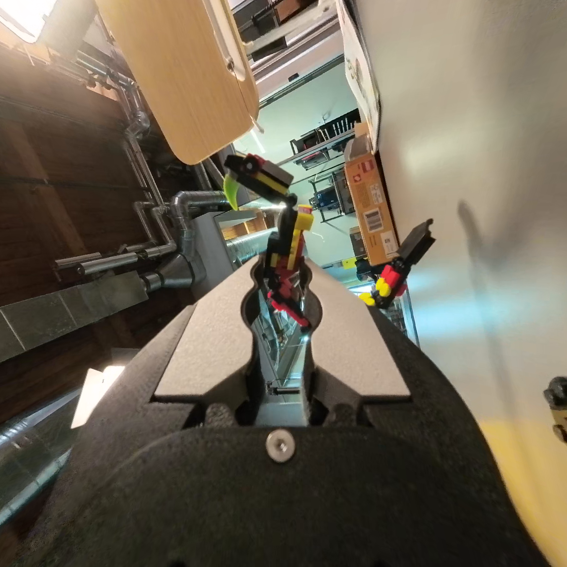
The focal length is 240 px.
depth from camera for the spot at [300, 308] 143 mm
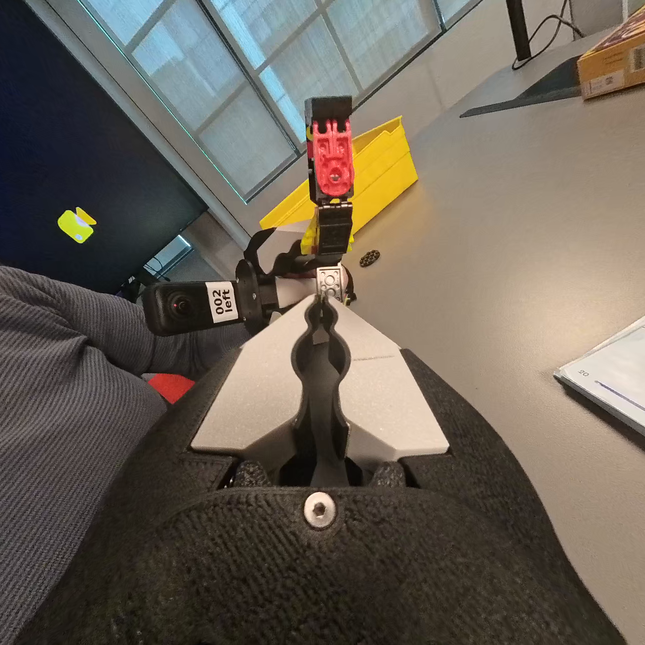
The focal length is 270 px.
depth from camera for the spot at [441, 27] 2244 mm
